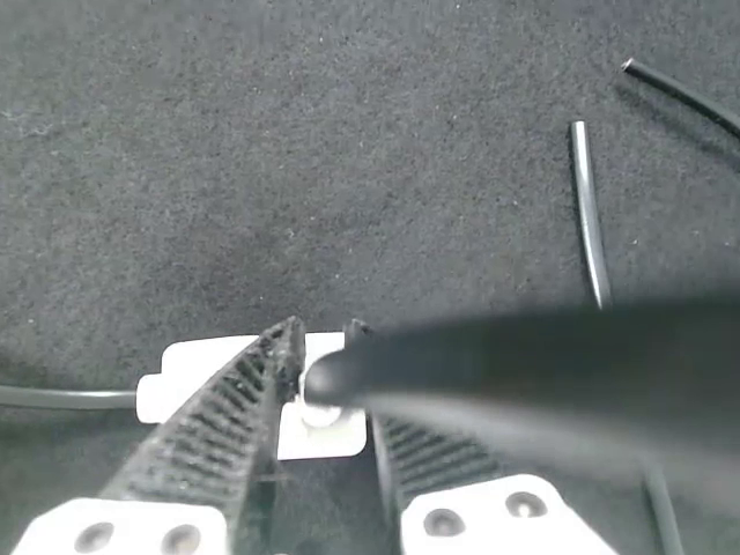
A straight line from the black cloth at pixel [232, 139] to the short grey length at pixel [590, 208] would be 10 cm long.
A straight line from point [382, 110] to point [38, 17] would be 10 cm long.
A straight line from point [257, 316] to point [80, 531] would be 8 cm long.
